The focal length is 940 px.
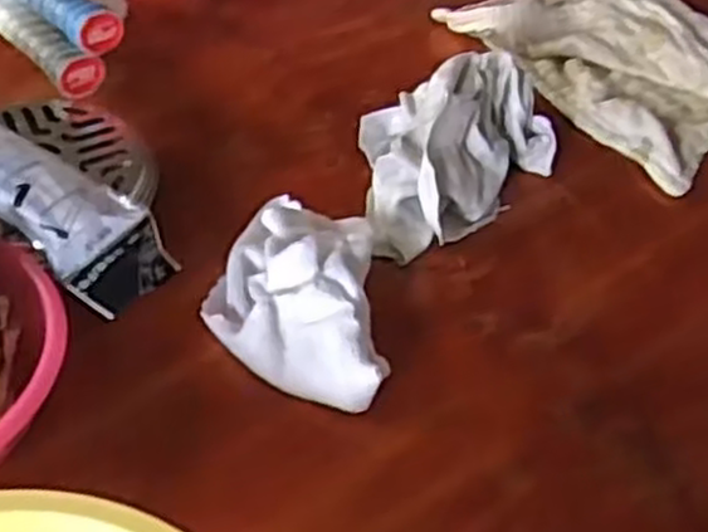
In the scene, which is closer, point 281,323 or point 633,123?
point 281,323

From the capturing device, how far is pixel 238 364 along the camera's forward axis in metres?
0.531

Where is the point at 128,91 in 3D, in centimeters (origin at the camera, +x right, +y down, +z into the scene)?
(-16.5, -12.8, 69.2)

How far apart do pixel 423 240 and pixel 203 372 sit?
0.524 feet

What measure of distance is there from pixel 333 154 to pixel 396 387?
19.7 cm

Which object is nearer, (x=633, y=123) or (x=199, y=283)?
(x=199, y=283)

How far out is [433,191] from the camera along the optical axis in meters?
0.573

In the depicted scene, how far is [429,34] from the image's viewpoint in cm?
76.0

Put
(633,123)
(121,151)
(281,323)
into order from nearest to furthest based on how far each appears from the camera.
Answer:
(281,323), (121,151), (633,123)

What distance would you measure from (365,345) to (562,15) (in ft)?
1.261

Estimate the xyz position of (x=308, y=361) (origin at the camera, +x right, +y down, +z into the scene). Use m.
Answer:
(-0.024, 0.052, 0.517)

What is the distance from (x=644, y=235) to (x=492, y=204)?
104mm

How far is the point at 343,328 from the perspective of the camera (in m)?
0.513

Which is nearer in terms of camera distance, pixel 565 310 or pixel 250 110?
pixel 565 310

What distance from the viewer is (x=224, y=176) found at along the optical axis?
62.9 cm

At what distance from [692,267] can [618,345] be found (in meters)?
0.084

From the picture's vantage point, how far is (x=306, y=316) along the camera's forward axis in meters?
0.519

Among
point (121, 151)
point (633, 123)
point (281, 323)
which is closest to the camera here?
point (281, 323)

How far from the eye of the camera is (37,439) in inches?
19.71

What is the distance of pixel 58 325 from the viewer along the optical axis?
494 millimetres

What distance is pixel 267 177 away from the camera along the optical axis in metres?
0.631

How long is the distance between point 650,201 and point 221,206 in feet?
0.954

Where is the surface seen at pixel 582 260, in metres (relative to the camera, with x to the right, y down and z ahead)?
(0.147, -0.003, 0.598)
